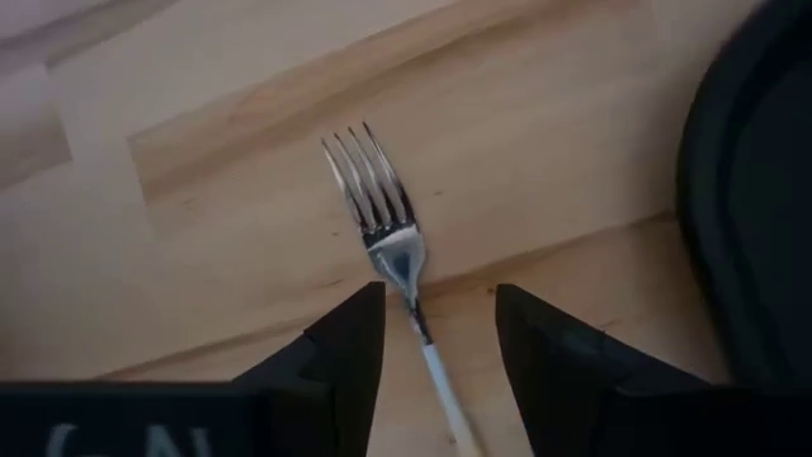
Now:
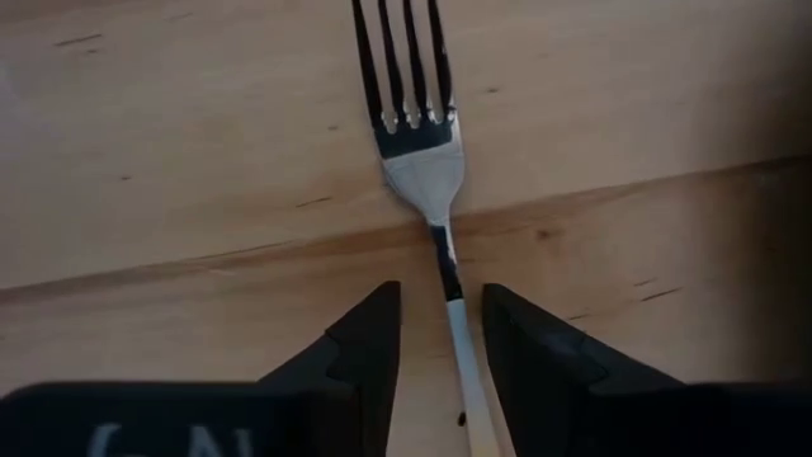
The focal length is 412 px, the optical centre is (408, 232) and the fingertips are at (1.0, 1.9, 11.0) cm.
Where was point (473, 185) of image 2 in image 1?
[436, 261]
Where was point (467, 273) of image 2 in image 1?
[436, 327]
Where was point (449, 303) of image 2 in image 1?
[425, 349]
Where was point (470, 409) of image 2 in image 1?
[455, 430]
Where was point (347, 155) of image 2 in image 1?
[346, 251]
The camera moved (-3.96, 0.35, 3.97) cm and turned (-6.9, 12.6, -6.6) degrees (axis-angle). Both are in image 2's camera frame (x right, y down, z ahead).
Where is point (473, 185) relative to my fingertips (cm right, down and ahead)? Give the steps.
Same point in image 1: (436, 261)
Lens distortion: small
Corrected for the turn = (436, 261) rotated by (6.9, -12.6, 6.6) degrees = (344, 209)
Disparity in x = 344 - 473 = -129 px
Pixels from centre = 344 - 408 = -64 px
Depth = (focal length · move right - pixels from centre · move ahead) / disparity = (412 · (-3.96) - (-64) · 3.97) / (-129) = (-1631.52 - (-254.08)) / (-129) = -1377.44 / (-129) = 10.7 cm
Right of the camera = (x - centre x) · depth / focal length = (473 - 408) · 10.7 / 412 = 1.7 cm
Down from the camera = (y - centre y) · depth / focal length = (185 - 232) · 10.7 / 412 = -1.2 cm
Offset = (right, down, depth) - fingertips = (1.7, -1.2, 10.7) - (1.0, 1.9, 11.0) = (0.7, -3.1, -0.3) cm
Would the fingertips close on that exact spot? no
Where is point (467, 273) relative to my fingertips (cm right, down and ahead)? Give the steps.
Same point in image 1: (436, 327)
Lens distortion: small
Corrected for the turn = (436, 327) rotated by (6.9, -12.6, 6.6) degrees = (337, 274)
Disparity in x = 337 - 467 = -130 px
Pixels from centre = 337 - 408 = -71 px
Depth = (focal length · move right - pixels from centre · move ahead) / disparity = (412 · (-3.96) - (-71) · 3.97) / (-130) = (-1631.52 - (-281.87)) / (-130) = -1349.65 / (-130) = 10.4 cm
Right of the camera = (x - centre x) · depth / focal length = (467 - 408) · 10.4 / 412 = 1.5 cm
Down from the camera = (y - centre y) · depth / focal length = (273 - 232) · 10.4 / 412 = 1.0 cm
Offset = (right, down, depth) - fingertips = (1.5, 1.0, 10.4) - (1.0, 1.9, 11.0) = (0.5, -0.9, -0.6) cm
Would the fingertips close on that exact spot? maybe
